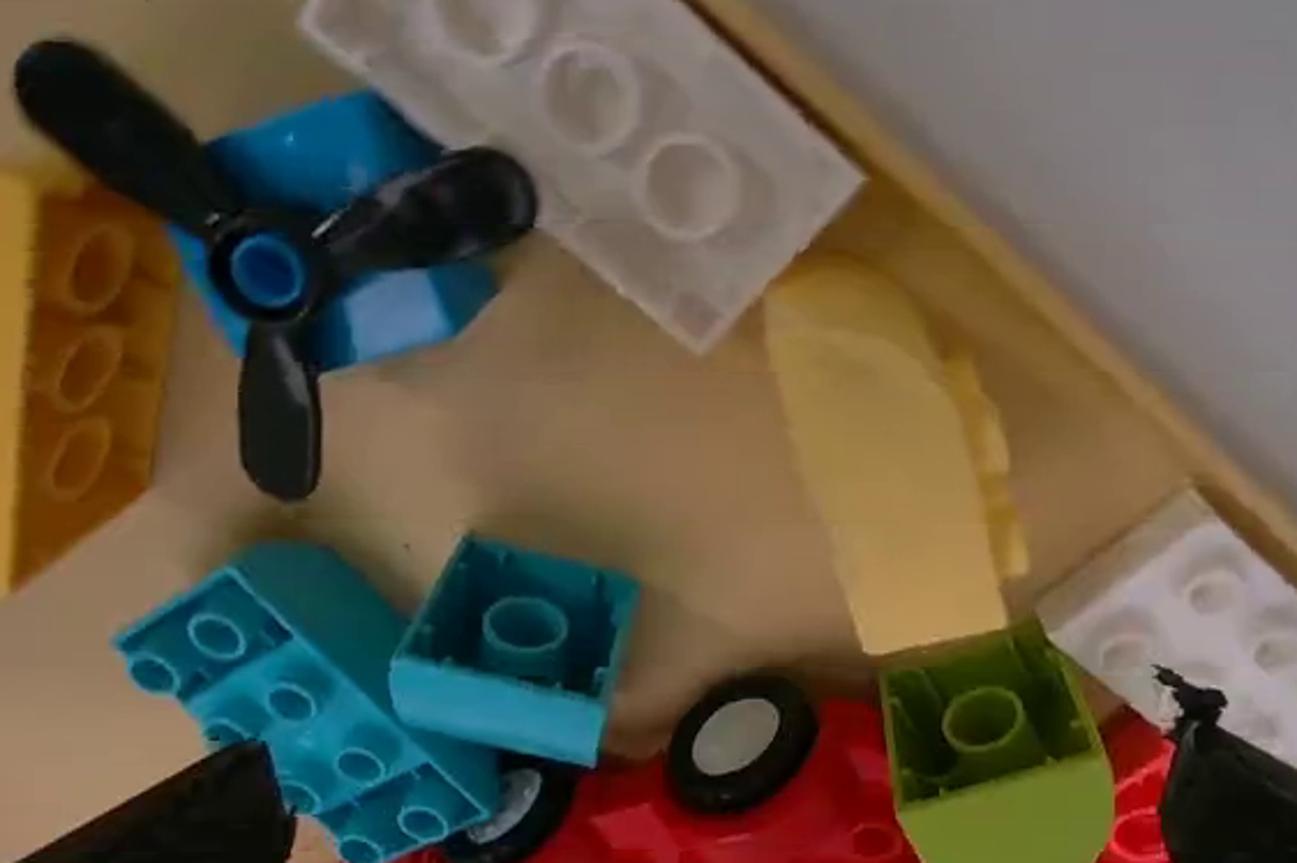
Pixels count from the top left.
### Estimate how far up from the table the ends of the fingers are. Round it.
Approximately 6 cm

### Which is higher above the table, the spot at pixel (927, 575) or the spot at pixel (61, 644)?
The spot at pixel (927, 575)

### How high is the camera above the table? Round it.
Approximately 13 cm

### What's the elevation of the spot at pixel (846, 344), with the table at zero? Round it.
Approximately 3 cm

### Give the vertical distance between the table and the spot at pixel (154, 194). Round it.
Approximately 3 cm

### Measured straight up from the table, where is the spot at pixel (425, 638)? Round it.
Approximately 2 cm

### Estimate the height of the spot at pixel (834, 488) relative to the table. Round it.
Approximately 3 cm

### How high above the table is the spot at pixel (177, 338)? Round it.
Approximately 0 cm

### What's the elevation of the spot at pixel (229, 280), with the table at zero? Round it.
Approximately 3 cm

